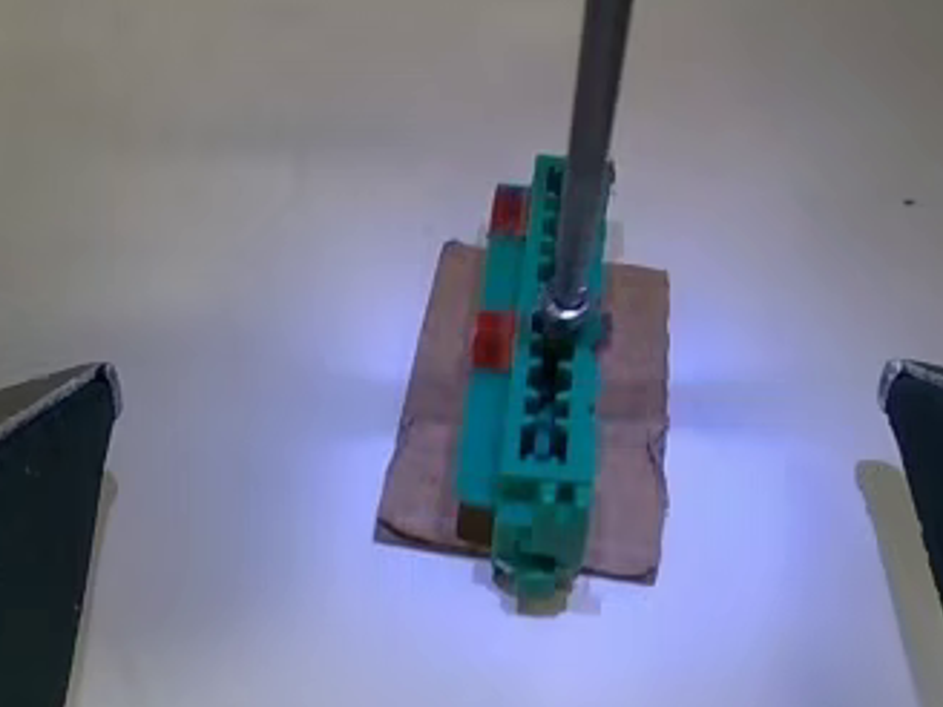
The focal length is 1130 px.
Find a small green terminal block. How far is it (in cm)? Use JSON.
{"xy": [527, 418], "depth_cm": 9.5}
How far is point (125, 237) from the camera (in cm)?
13.6
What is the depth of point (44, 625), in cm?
8.4
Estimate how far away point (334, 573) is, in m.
0.106
